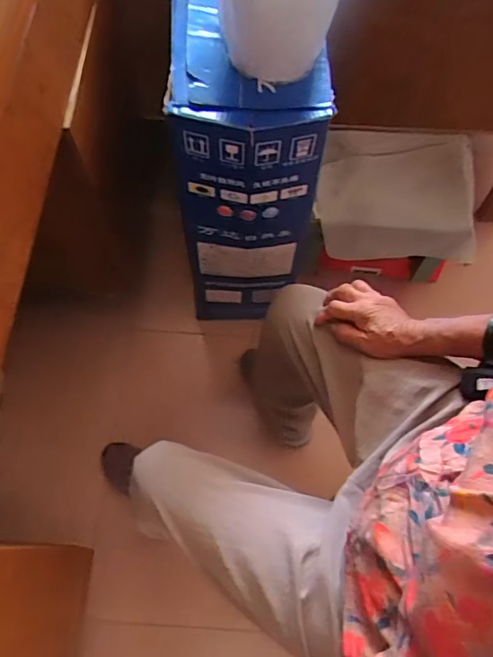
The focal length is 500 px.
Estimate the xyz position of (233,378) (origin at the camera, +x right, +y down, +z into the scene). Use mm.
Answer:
(-34, 124, 1252)

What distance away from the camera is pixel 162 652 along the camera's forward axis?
3.116 ft

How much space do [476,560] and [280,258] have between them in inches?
26.72

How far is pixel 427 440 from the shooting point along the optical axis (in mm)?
486

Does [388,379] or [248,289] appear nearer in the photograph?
[388,379]

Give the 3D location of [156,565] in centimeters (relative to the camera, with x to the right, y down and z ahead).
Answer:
(-18.8, 49.6, 104.9)

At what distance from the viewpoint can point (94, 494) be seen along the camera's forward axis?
3.684 feet

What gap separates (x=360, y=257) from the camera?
1.064 meters

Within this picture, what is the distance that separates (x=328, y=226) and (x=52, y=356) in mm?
641

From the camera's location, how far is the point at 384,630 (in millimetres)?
409

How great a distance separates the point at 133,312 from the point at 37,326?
7.82 inches

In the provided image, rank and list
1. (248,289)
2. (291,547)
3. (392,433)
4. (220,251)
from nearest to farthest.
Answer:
(291,547) → (392,433) → (220,251) → (248,289)

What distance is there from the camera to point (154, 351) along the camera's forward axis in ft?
3.858

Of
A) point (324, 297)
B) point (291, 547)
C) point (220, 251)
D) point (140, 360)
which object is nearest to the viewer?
point (291, 547)

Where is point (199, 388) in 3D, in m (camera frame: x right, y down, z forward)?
(-0.115, 0.147, 1.239)

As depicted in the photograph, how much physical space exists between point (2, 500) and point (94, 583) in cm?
25.1

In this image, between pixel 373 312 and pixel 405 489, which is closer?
pixel 405 489

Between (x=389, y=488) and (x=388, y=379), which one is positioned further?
(x=388, y=379)

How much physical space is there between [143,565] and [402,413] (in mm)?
723

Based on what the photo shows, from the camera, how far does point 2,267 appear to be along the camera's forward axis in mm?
491

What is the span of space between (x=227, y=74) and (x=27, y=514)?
3.009 ft

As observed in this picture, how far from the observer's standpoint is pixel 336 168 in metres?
0.985

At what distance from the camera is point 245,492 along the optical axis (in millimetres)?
583
